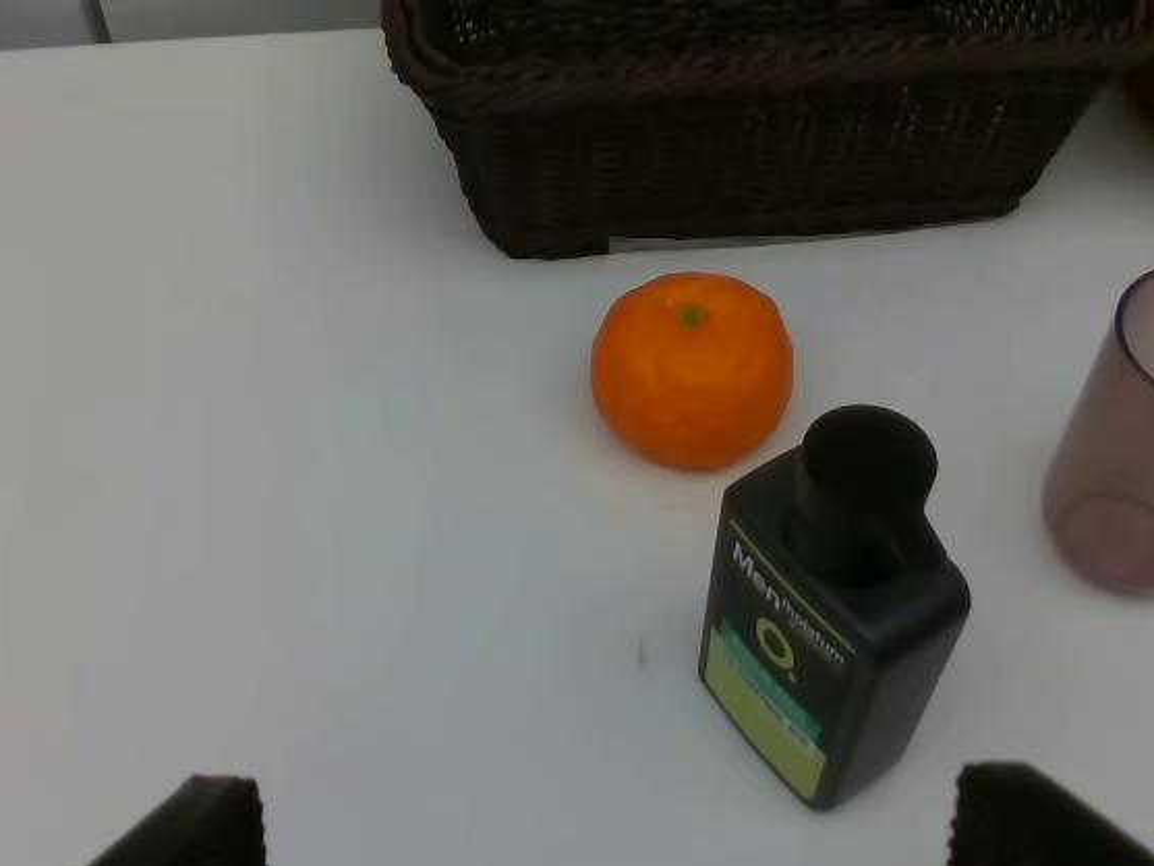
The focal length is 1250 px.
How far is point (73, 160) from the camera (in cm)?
56.9
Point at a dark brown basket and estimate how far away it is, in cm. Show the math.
Location: (597, 123)
Edge pixels: (440, 128), (1070, 128)
Size in pixels = 1070 − 440 = 630 px
Actual size ≈ 25.0 cm
Distance = focal length × actual size / size in pixels = 1250 × 25.0 / 630 = 49.6 cm
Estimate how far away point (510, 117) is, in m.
0.46
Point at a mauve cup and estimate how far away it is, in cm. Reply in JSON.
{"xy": [1132, 496], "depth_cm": 39.3}
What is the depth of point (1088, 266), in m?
0.54
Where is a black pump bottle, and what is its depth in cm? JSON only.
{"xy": [838, 601], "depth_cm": 31.6}
